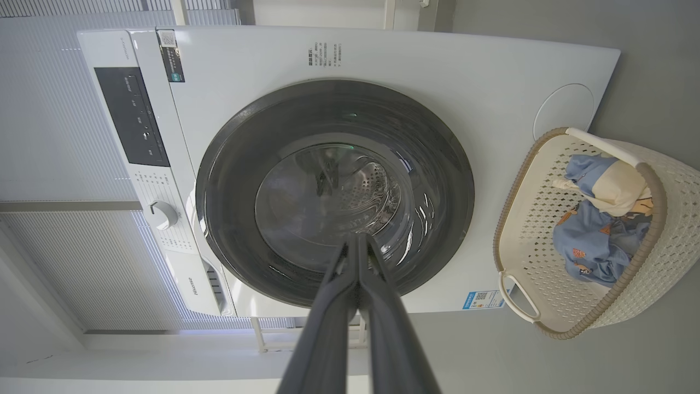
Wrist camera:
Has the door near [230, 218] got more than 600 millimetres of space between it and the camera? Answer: no
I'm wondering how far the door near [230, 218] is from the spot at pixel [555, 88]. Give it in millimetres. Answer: 560 millimetres
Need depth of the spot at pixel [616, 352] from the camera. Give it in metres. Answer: 0.409 metres
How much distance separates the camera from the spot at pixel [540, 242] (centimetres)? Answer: 51.0 centimetres
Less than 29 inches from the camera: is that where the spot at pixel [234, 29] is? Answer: yes
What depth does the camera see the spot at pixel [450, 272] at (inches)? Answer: 23.2 inches
